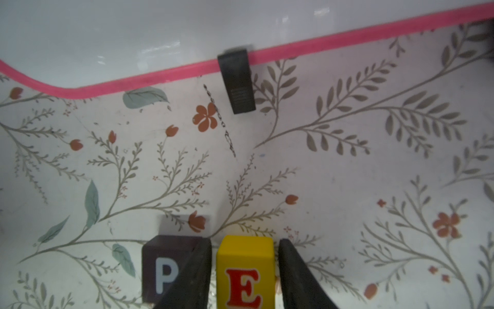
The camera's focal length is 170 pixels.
what's the side-to-side gap from the fingers to the pink bar at (x=141, y=82)
Answer in a sentence. Answer: That's 0.053 m to the left.
What distance is the block at (x=246, y=253) from the robot's fingertips? Tell me briefly. Answer: About 0.011 m.
For the tool to point directly at the pink bar at (x=141, y=82), does it move up or down in the camera picture? Tell me briefly. Answer: Needs to go up.
0.06 m forward along the gripper axis — would that still leave it short of the pink bar at (x=141, y=82)? True or false? Answer: False.
